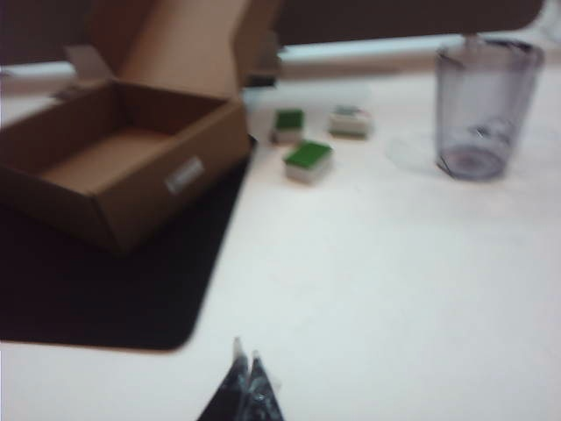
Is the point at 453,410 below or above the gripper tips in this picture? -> Below
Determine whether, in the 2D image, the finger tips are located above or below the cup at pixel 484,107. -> Below
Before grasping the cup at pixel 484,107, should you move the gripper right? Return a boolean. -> True
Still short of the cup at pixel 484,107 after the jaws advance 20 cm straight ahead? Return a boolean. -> True
